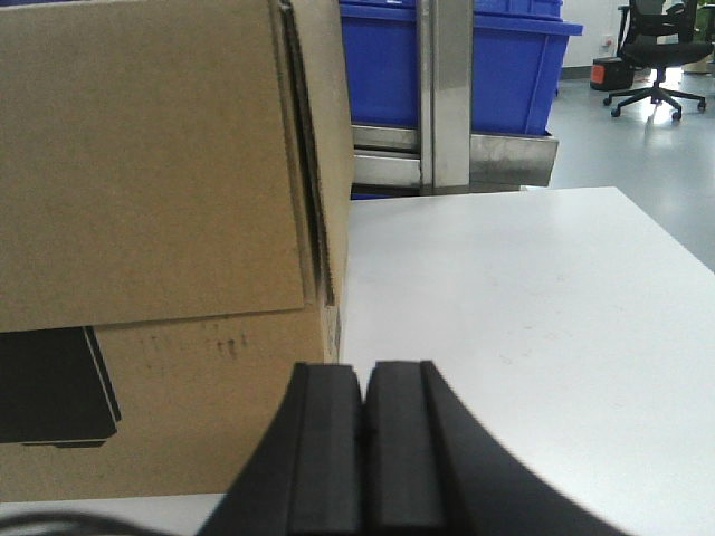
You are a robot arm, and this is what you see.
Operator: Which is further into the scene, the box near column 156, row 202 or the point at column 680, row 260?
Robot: the point at column 680, row 260
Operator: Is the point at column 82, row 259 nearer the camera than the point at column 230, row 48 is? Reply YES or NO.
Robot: NO
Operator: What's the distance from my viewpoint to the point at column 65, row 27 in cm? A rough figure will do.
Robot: 21 cm
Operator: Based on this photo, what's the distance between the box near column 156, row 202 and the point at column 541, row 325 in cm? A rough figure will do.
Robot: 33 cm
